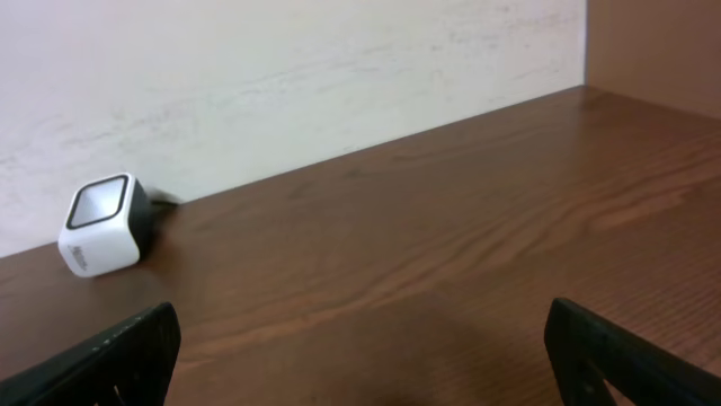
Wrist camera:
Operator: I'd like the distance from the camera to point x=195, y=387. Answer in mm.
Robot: I'd say 286 mm.
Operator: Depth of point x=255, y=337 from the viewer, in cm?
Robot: 31.6 cm or so.
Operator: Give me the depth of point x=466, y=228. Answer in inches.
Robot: The depth is 14.8 in.
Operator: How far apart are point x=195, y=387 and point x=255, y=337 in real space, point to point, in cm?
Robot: Estimated: 5.7 cm.
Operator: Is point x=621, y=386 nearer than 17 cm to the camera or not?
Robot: yep
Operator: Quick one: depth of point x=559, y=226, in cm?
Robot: Somewhere near 34.7 cm.
